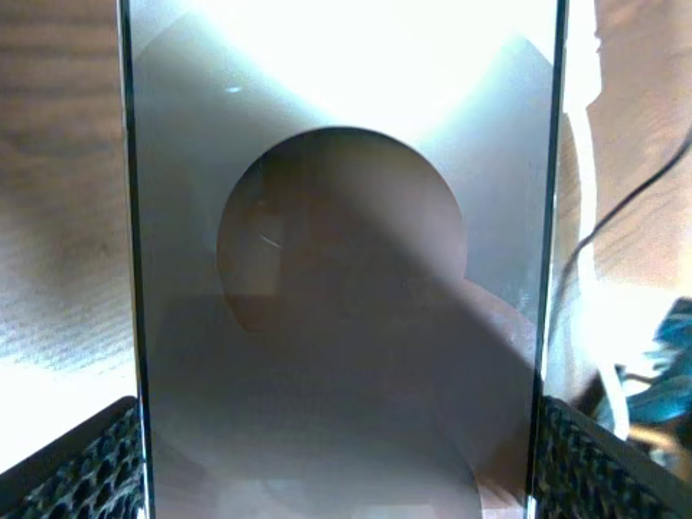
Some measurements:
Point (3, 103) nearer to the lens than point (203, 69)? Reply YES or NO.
NO
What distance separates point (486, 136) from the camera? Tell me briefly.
0.084 m, roughly.
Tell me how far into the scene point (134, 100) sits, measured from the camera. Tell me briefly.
About 0.079 m from the camera.
